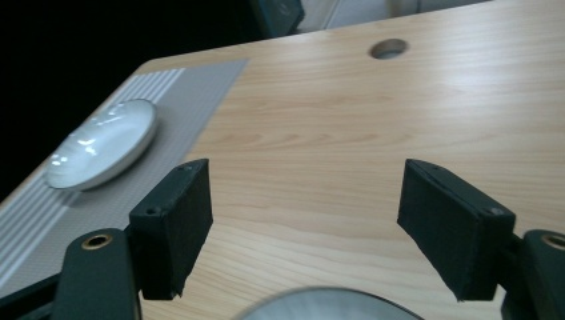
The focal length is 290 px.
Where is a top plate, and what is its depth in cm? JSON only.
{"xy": [99, 150], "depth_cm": 46.8}
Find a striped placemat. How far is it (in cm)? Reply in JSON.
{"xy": [48, 216], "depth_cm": 40.7}
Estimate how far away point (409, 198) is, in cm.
9.1
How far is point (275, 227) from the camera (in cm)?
26.0
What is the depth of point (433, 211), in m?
0.079
